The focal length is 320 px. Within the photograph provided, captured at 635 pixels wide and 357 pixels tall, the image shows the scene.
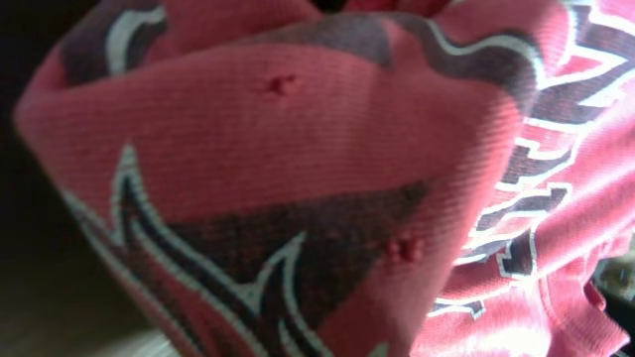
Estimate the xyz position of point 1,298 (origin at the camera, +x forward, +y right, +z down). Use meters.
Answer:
(0.062, -0.061, 0.023)

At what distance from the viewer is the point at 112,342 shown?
0.08m

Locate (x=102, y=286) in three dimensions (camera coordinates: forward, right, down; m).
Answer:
(0.070, -0.048, 0.023)

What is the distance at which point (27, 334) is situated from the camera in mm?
66

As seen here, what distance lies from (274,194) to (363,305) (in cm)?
2.5

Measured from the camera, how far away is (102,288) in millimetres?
70

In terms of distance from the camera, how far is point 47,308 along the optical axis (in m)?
0.07

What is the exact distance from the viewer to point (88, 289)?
0.07m

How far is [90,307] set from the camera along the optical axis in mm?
71

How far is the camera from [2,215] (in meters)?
0.06

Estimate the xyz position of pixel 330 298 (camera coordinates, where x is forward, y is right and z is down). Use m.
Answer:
(0.057, 0.002, 0.021)

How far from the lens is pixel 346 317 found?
5.7 centimetres

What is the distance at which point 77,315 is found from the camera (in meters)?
0.07
